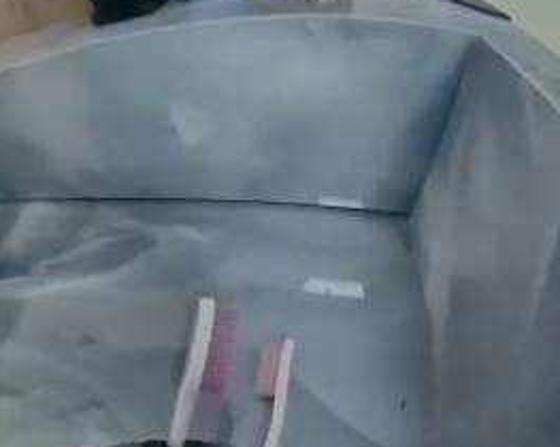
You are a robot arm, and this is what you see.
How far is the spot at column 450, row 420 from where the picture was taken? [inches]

~5.4 in

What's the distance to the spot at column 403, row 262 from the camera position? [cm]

~21.9 cm

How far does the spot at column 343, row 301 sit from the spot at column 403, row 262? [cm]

~5.3 cm

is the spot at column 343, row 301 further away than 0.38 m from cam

Nope

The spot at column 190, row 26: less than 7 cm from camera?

Nope

